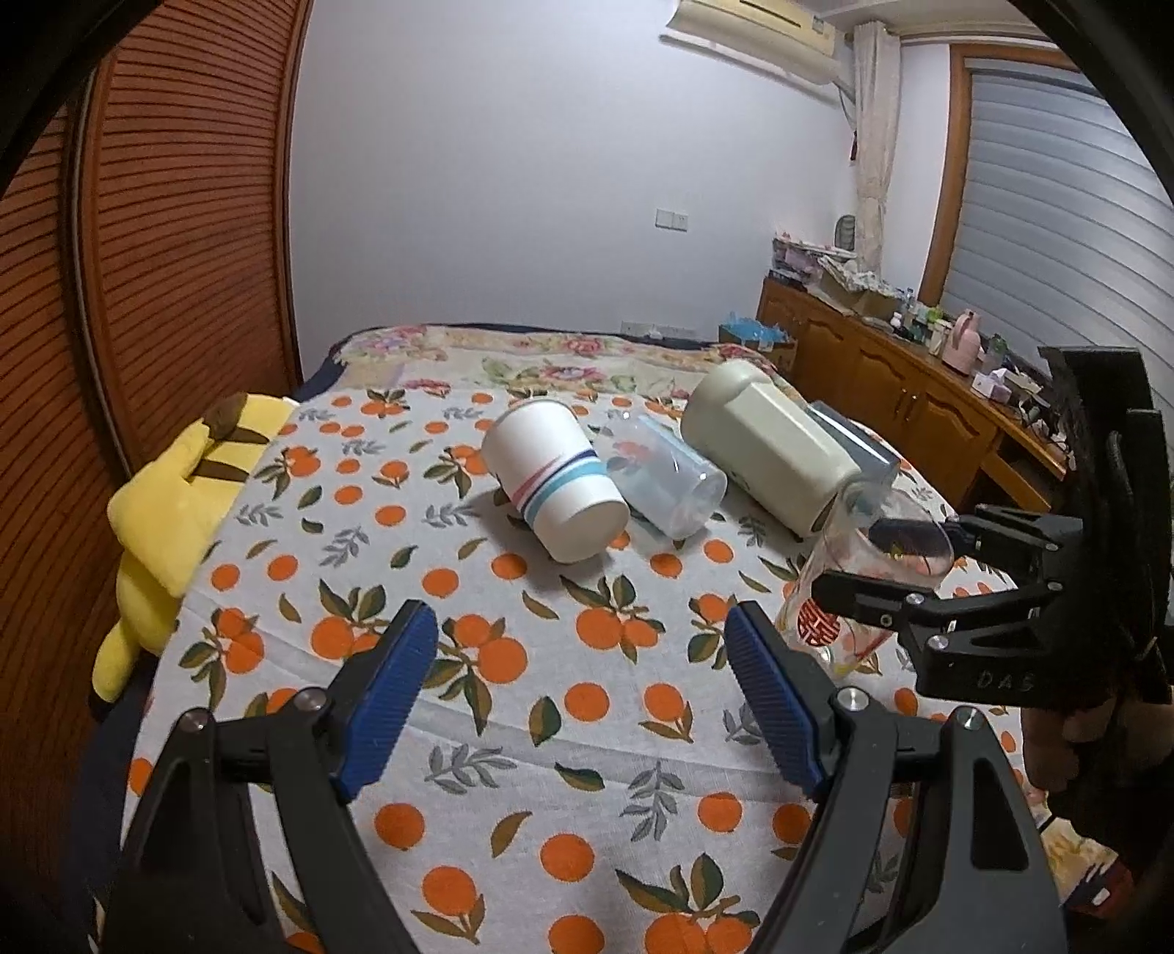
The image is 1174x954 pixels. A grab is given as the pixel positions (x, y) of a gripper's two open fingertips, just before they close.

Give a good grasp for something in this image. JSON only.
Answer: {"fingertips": [[488, 494], [609, 469]]}

